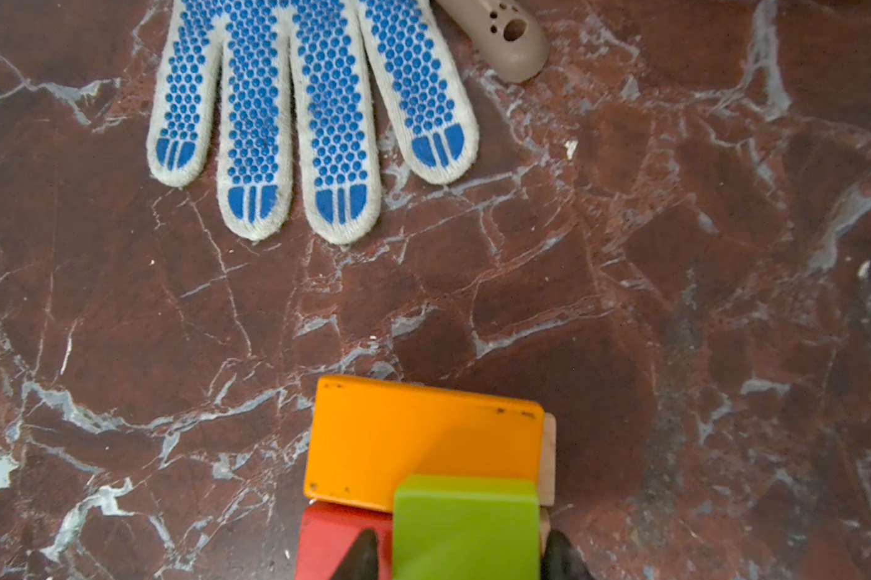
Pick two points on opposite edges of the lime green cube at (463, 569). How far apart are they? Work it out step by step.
Actual span ≈ 3.0 cm
Edge pixels: (392, 568), (539, 571)
Span in the image = √((539 − 392)² + (571 − 568)²) = 147 px
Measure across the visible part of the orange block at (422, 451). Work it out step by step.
Actual span ≈ 5.7 cm
Edge pixels: (311, 436), (539, 467)
Span in the image = √((539 − 311)² + (467 − 436)²) = 230 px
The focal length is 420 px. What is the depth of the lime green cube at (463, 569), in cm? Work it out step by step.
Distance from the camera = focal length × actual span / span in the image = 420 × 3.0 / 147 = 8.6 cm
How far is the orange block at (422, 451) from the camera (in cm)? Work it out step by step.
Distance from the camera = focal length × actual span / span in the image = 420 × 5.7 / 230 = 10.4 cm
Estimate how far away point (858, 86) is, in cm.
14.4
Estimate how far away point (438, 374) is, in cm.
15.0
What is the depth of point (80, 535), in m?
0.159
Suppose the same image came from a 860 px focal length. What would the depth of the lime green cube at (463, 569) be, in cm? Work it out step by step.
Distance from the camera = focal length × actual span / span in the image = 860 × 3.0 / 147 = 17.6 cm
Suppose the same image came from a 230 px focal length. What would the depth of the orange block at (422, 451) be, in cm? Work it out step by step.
Distance from the camera = focal length × actual span / span in the image = 230 × 5.7 / 230 = 5.7 cm
